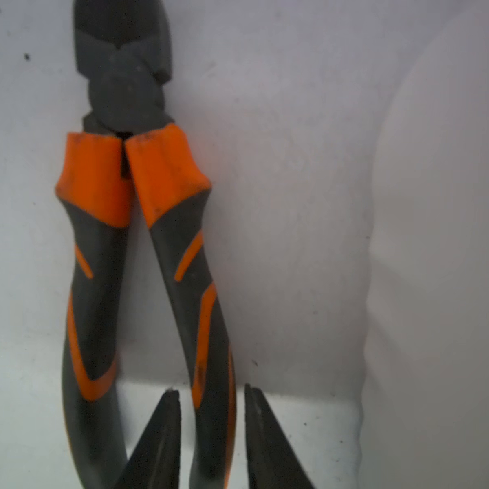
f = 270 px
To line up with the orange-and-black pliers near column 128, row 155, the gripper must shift left.
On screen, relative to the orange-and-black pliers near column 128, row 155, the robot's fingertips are lower.
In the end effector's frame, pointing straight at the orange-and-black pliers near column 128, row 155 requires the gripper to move up.
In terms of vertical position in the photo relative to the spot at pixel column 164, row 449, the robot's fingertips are further up.
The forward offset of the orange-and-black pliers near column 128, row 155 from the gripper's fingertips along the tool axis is 1.0 cm.
